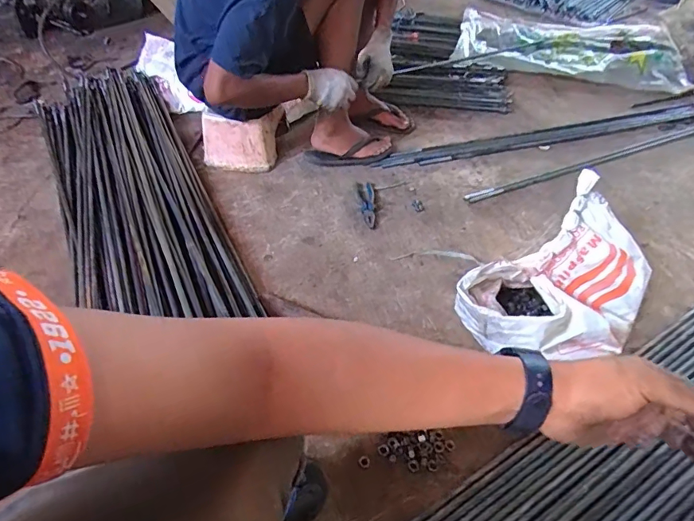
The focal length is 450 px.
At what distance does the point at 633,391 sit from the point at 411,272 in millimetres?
745

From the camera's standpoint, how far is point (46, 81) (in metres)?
1.633

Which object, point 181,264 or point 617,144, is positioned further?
point 617,144

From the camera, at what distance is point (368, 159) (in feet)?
4.251

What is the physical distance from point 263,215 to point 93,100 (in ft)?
2.434

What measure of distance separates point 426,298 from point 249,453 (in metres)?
0.745

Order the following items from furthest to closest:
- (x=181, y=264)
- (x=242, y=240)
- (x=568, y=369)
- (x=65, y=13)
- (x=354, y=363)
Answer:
(x=65, y=13) > (x=242, y=240) > (x=181, y=264) > (x=568, y=369) > (x=354, y=363)

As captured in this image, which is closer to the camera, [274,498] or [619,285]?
[274,498]

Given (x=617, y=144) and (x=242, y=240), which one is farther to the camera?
(x=617, y=144)

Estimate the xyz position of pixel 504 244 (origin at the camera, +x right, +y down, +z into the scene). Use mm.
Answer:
(381, -40, 1131)

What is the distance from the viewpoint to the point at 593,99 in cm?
160.2

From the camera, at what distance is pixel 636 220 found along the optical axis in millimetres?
1229

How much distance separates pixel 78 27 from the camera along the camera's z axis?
6.276 ft

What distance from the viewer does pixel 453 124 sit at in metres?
1.485

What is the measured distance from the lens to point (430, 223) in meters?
1.179

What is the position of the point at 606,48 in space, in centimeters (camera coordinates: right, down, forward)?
(98.1, -81.0, 180.1)

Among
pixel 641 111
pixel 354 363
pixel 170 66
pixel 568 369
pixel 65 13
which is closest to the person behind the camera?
pixel 354 363

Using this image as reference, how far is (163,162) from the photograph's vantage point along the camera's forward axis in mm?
1214

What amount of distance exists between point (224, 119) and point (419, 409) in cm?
104.2

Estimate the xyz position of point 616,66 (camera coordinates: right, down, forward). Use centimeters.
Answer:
(96.1, -69.7, 169.8)

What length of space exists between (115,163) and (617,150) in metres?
1.465

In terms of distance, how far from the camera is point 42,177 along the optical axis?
119.6cm

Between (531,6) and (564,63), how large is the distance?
57.6 centimetres
